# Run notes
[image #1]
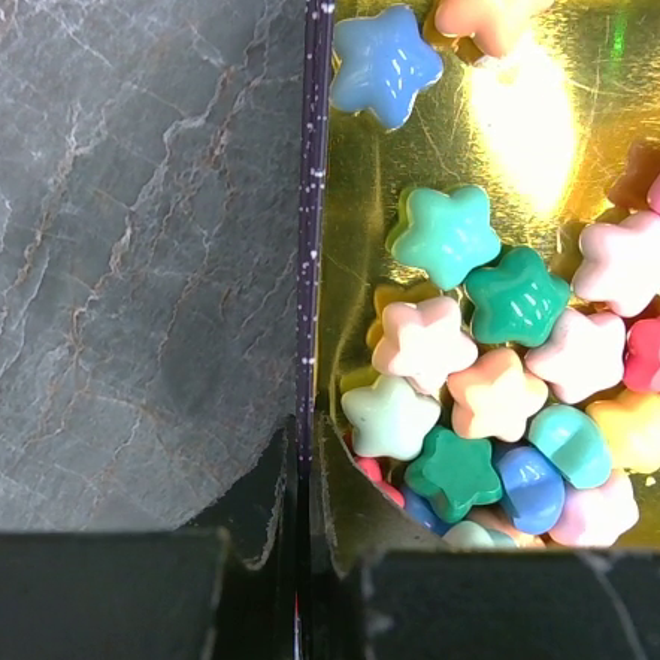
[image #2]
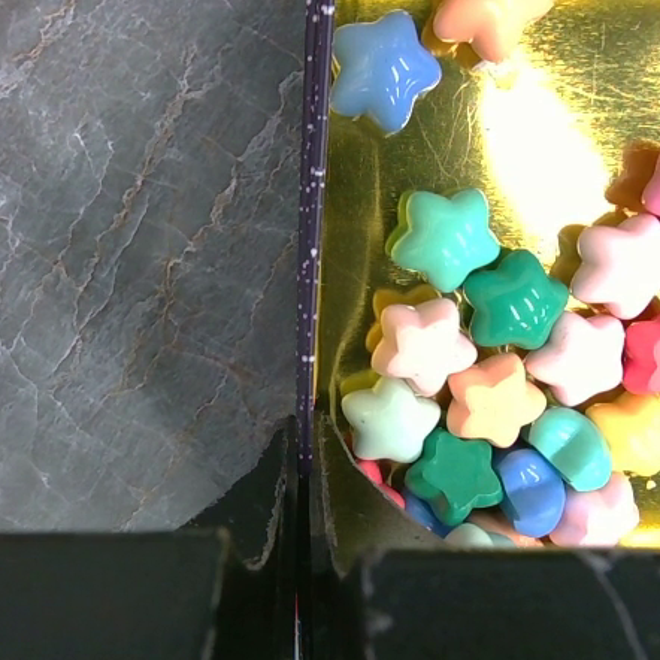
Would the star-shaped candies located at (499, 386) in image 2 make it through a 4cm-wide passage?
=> Yes.
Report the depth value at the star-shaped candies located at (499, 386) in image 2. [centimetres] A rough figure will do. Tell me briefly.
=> 14cm.
